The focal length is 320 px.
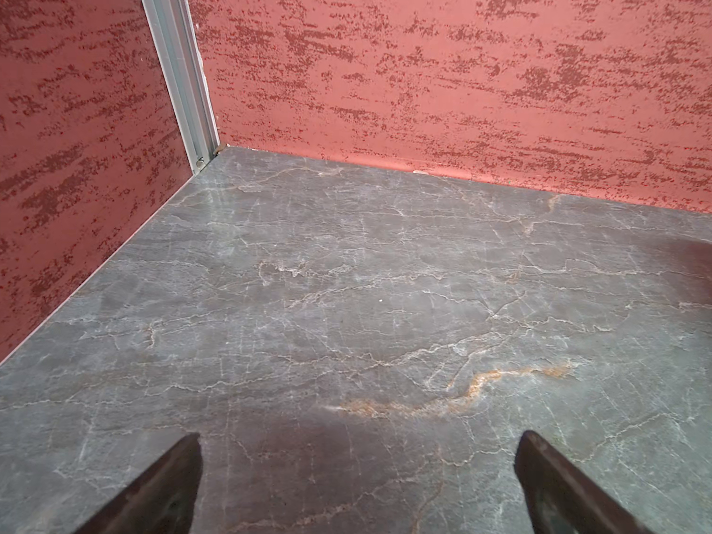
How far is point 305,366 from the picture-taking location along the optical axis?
0.215 m

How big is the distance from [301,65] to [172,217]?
0.226m

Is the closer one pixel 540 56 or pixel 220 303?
pixel 220 303

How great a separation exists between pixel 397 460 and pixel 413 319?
0.097m

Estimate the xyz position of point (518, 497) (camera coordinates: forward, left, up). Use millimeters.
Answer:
(169, -87, -116)

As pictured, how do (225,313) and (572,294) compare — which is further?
(572,294)

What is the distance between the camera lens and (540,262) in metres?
0.304

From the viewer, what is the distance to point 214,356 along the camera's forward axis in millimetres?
217

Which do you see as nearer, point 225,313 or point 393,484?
point 393,484

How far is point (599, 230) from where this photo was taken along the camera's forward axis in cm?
34.5

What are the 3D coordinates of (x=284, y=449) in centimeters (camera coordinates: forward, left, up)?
(17.9, 4.1, -9.6)

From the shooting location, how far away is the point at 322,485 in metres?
0.168

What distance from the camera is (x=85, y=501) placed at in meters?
0.158

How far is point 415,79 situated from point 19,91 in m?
0.360

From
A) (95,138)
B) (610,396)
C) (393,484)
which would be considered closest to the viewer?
(393,484)

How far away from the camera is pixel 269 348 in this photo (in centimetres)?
22.4

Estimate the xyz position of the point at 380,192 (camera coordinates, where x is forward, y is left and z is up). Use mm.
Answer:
(378, -30, 83)

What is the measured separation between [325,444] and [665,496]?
0.190 metres

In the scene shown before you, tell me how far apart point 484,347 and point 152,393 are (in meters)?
0.225

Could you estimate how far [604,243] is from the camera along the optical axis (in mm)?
330

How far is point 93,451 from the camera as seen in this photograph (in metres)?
0.173

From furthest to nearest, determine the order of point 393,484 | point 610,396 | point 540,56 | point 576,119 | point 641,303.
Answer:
point 576,119 → point 540,56 → point 641,303 → point 610,396 → point 393,484

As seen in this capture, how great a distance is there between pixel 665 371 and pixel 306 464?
0.259 metres
